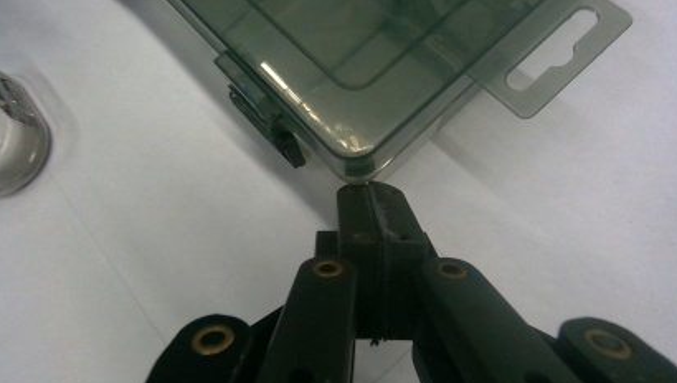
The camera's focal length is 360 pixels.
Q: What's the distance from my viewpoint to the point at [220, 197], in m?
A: 0.138
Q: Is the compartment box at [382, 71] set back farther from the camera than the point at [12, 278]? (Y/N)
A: N
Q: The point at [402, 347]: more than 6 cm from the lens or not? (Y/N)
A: Y
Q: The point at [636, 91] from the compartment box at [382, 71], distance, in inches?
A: 4.1
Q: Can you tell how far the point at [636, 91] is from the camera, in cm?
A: 12.8
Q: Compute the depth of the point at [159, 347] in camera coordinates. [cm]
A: 12.7
